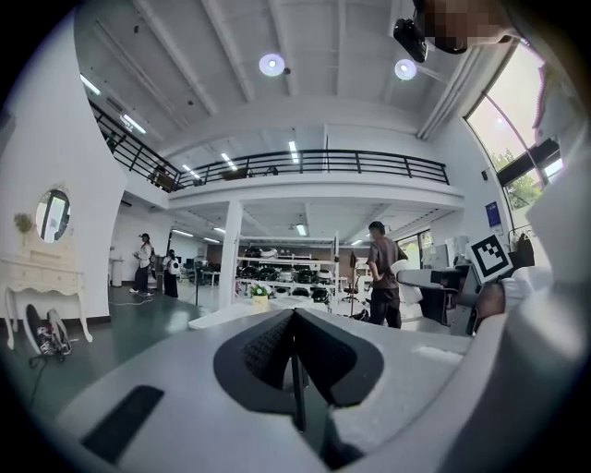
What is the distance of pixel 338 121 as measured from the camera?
3.16 meters

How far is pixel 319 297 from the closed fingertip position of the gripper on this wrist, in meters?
2.51

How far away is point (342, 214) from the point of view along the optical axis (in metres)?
3.88

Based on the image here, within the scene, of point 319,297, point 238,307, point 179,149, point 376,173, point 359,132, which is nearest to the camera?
point 238,307

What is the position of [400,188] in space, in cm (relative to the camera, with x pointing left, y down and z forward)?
(-217.9, -97.8, 236.6)

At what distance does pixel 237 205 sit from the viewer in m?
2.78

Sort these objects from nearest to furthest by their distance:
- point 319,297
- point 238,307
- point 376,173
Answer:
point 238,307 → point 319,297 → point 376,173

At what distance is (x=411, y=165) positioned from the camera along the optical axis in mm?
2655

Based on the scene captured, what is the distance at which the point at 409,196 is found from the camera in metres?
2.32

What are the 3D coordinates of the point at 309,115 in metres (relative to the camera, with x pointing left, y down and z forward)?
(-0.465, -3.483, 3.266)

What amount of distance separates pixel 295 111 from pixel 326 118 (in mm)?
984

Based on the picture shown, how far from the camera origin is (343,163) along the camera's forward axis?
2.82 m

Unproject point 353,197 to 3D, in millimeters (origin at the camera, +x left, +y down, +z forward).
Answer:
(-1120, -744, 2456)

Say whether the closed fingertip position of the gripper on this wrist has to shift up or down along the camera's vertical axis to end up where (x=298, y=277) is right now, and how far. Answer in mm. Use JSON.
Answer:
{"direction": "down", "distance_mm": 717}

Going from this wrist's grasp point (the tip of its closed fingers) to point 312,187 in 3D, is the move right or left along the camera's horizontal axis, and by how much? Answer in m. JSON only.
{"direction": "right", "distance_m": 0.356}

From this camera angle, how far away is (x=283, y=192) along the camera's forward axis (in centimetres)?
265.6

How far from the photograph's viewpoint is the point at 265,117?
3454mm

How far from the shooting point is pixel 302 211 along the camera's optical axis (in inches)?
152.89

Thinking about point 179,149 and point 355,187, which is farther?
point 179,149

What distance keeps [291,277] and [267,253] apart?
26.84 inches

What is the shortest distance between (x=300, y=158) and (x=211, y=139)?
334.2 cm

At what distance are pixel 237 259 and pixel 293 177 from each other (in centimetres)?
197.8

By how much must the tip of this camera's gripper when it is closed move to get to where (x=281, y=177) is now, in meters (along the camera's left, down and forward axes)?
(0.257, -1.227, 2.537)

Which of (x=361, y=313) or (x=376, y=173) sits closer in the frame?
(x=361, y=313)

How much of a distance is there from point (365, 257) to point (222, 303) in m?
5.95

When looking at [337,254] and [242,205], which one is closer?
[337,254]

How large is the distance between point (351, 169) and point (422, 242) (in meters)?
3.96
